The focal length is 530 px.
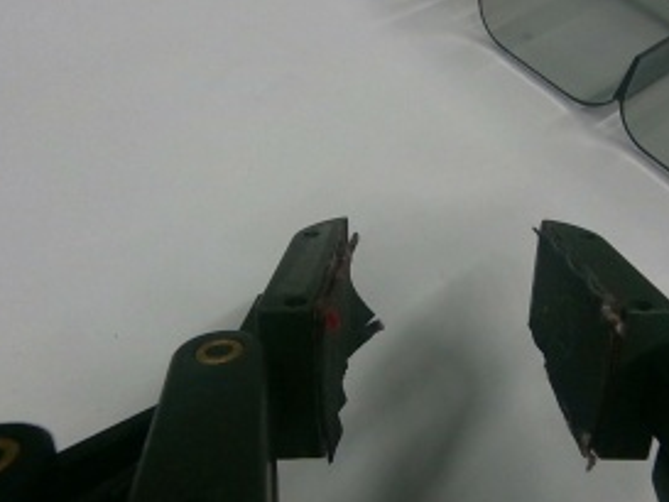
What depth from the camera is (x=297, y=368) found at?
0.074 metres

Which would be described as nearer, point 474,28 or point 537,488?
point 537,488

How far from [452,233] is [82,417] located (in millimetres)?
96

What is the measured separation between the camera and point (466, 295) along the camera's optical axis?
130 mm

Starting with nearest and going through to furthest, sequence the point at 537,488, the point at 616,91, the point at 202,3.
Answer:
the point at 537,488 → the point at 616,91 → the point at 202,3

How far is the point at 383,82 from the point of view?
17.3 centimetres

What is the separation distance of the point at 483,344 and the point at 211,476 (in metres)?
0.085

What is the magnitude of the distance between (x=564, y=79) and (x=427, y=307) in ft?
0.309

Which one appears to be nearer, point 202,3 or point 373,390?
point 373,390

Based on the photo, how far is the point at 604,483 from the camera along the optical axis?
0.342 ft

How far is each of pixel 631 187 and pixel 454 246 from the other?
0.057 meters

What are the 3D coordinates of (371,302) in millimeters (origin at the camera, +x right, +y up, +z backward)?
(9, -13, -131)

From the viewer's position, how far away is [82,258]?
143mm

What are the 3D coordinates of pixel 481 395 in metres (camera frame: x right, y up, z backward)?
(0.033, -0.032, -0.116)

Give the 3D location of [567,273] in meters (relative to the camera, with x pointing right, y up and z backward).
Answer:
(0.037, -0.004, -0.081)

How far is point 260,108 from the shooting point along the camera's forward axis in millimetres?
169

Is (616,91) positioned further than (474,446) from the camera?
Yes

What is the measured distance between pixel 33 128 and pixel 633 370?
0.568 feet

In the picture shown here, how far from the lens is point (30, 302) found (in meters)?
0.137

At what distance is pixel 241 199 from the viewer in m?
0.150

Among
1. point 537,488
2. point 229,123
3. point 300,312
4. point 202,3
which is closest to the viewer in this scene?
point 300,312

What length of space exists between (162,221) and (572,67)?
0.134m

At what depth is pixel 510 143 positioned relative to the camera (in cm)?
15.6
